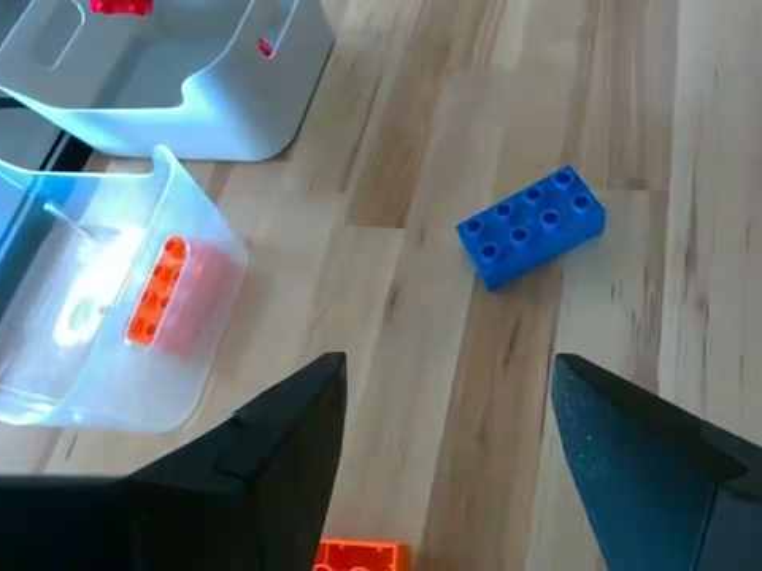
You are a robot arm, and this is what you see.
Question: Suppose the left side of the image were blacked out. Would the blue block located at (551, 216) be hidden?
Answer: no

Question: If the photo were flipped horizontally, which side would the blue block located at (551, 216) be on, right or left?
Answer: left

